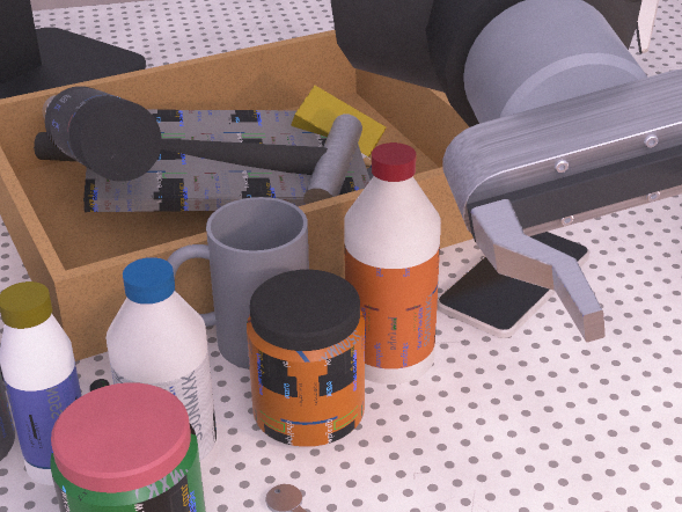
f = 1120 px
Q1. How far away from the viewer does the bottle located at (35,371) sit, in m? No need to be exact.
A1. 0.69 metres.

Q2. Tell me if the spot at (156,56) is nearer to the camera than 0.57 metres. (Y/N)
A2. N.

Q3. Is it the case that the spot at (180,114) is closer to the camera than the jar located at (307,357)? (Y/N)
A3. N.

